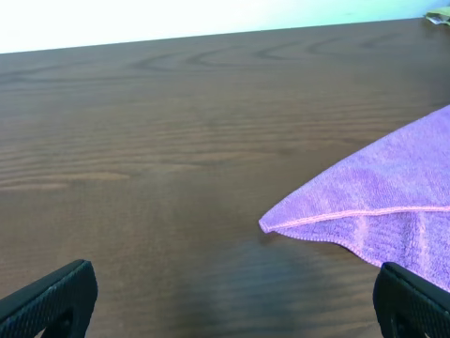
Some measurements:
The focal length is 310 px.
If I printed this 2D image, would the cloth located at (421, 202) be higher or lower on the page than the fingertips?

higher

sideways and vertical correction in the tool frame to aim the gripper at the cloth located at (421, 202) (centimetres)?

18.0 cm to the right; 8.2 cm down

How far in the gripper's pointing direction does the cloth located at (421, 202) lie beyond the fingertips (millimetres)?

174 mm

